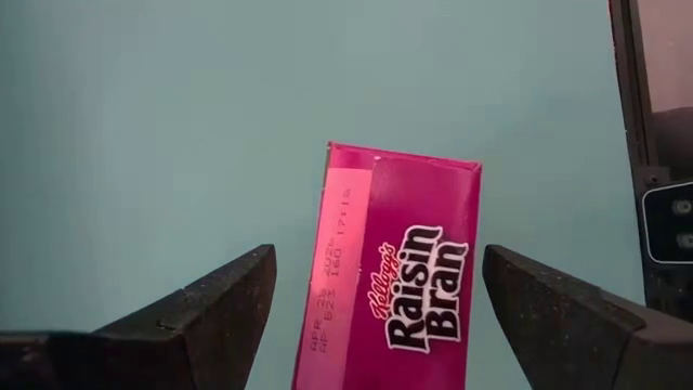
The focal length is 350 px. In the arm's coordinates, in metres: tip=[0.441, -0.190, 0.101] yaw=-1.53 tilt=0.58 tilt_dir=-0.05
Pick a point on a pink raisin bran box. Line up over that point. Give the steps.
Pink raisin bran box: at (383, 335)
Spot straight below the gripper: (382, 259)
Gap right in the picture ≈ -0.004 m
Gap up in the picture ≈ -0.019 m
Picture right, in the arm's axes = (cos(yaw), sin(yaw)) = (cos(-1.53), sin(-1.53)) = (0.041, -0.999)
Picture up, in the arm's axes = (-sin(yaw), cos(yaw)) = (0.999, 0.041)
Move = gap right * picture right + gap up * picture up = -0.004 * (0.041, -0.999) + (-0.019) * (0.999, 0.041) = (-0.019, 0.003) m
Target = tip + move = (0.441, -0.190) + (-0.019, 0.003) = (0.422, -0.187) m
Length of the move = sqrt((-0.019)^2 + 0.003^2) = 0.019 m
Lined up before the move (within 0.02 m)? 0.019 < 0.02, so yes
